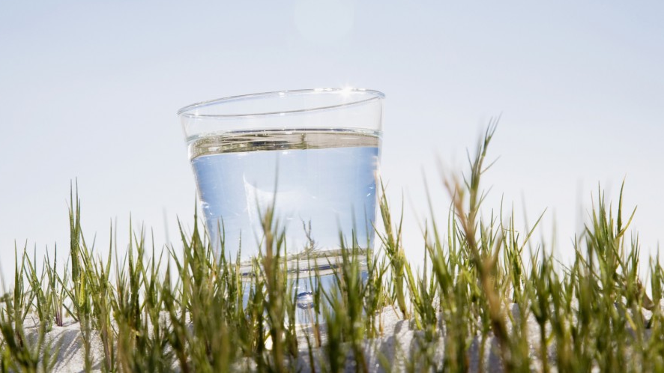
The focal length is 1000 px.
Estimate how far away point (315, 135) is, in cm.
40.6
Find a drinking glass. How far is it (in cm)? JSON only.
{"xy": [287, 169], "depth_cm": 40.4}
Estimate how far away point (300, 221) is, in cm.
39.8
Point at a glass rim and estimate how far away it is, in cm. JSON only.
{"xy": [280, 93], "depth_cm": 40.4}
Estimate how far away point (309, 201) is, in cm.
40.2
